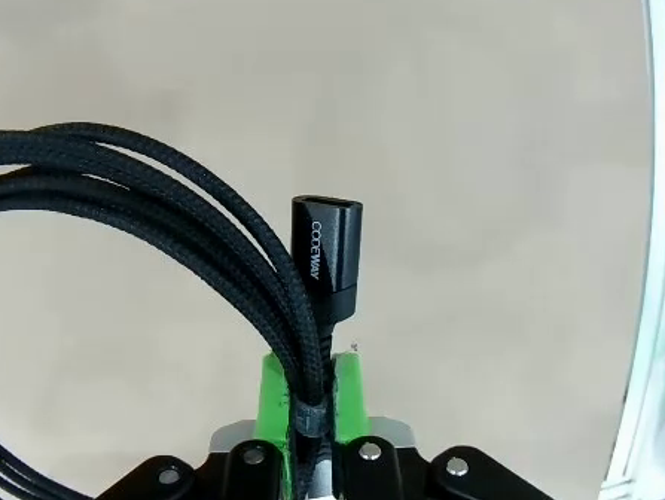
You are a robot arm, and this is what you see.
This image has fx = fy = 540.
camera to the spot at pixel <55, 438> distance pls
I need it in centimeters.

The spot at pixel <55, 438> sits 36.9 cm from the camera.

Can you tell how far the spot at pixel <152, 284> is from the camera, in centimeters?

The depth of the spot at pixel <152, 284> is 32.8 cm.

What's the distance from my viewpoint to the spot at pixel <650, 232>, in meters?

Seen from the camera, the spot at pixel <650, 232> lies at a depth of 0.496 m.

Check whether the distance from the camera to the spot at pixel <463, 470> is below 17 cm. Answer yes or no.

Yes.

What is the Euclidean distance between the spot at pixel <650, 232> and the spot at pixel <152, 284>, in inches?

The spot at pixel <650, 232> and the spot at pixel <152, 284> are 18.8 in apart.

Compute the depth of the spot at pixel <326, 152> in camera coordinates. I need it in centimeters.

The estimated depth of the spot at pixel <326, 152> from the camera is 30.5 cm.

